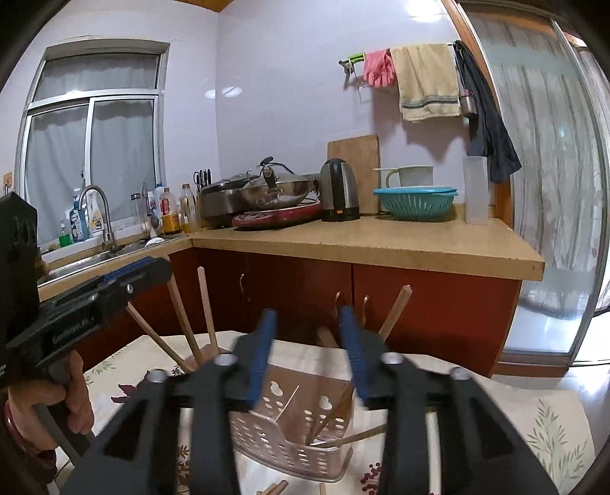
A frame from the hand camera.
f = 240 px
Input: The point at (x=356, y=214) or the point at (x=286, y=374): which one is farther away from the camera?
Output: The point at (x=356, y=214)
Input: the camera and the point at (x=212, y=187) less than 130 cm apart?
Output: Yes
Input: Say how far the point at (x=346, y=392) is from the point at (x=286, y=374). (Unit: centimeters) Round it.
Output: 7 cm
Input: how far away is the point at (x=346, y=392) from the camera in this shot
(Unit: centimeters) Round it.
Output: 18 cm
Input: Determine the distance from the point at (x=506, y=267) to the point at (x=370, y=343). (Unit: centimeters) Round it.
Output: 38 cm
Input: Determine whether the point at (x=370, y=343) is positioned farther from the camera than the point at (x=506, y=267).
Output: No
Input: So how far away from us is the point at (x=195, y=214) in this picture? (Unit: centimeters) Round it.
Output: 109 cm
